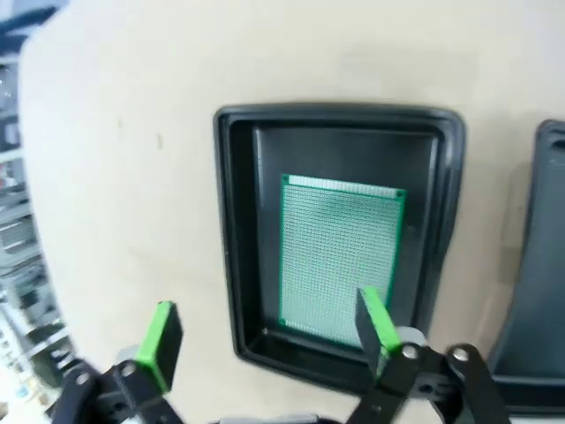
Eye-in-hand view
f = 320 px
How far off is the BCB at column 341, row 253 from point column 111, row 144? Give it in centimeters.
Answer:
23.8 cm.
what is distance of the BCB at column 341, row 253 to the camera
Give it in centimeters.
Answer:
20.5 cm.
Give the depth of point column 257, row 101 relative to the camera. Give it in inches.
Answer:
7.9 in.
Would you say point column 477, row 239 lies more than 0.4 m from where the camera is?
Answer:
No.
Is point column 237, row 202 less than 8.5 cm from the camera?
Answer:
No.
